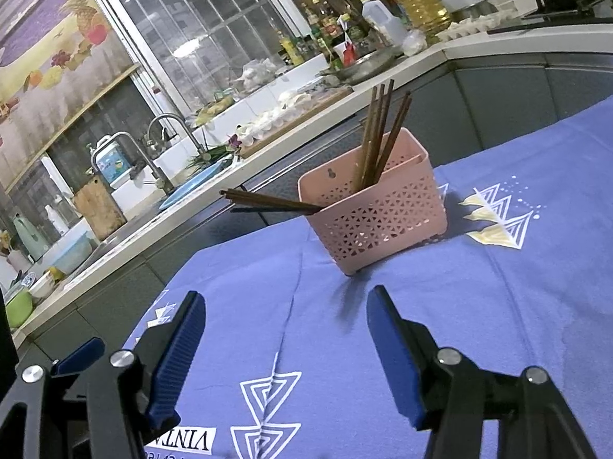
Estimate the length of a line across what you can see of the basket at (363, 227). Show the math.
Actual size ≈ 15.5 cm
Edges: (313, 229), (433, 176)
Apparent size = sqrt((433 - 313)^2 + (229 - 176)^2) = 131 px
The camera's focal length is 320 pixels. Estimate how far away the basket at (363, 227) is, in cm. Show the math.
Depth = focal length * actual size / apparent size = 320 * 15.5 / 131 = 37.9 cm
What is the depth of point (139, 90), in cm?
129.6
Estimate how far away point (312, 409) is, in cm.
27.4
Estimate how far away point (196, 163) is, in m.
1.300
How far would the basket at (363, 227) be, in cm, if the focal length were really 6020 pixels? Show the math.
Depth = focal length * actual size / apparent size = 6020 * 15.5 / 131 = 712.3 cm
